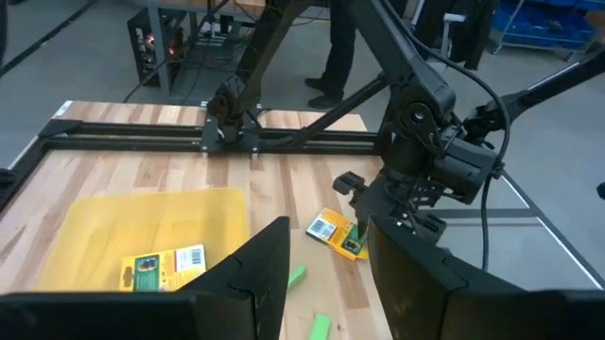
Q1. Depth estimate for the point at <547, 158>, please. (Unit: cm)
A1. 245.3 centimetres

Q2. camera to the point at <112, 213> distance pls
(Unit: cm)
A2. 50.2 centimetres

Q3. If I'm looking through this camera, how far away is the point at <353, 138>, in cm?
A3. 76.1 centimetres

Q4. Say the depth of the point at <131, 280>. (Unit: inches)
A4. 17.1 inches

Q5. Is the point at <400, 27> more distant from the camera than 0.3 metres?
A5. Yes

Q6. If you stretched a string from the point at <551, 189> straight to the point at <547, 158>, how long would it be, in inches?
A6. 17.0 inches

